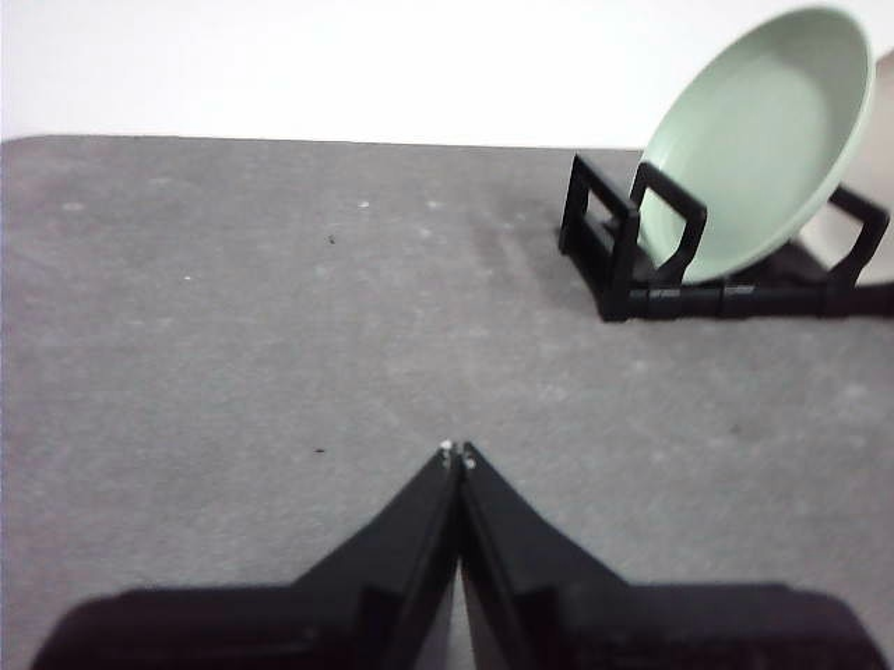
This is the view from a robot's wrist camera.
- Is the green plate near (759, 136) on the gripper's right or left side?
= right
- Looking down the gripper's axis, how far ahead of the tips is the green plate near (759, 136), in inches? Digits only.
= 14.0
